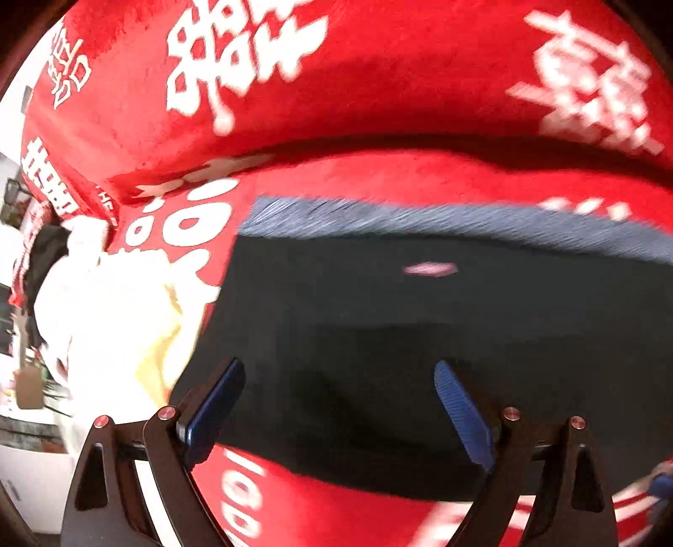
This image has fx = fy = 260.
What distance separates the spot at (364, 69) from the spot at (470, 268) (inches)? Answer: Somewhere around 6.9 inches.
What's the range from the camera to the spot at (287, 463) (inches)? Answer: Maybe 5.1 inches.
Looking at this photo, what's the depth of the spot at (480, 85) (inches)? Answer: 5.3 inches, roughly.
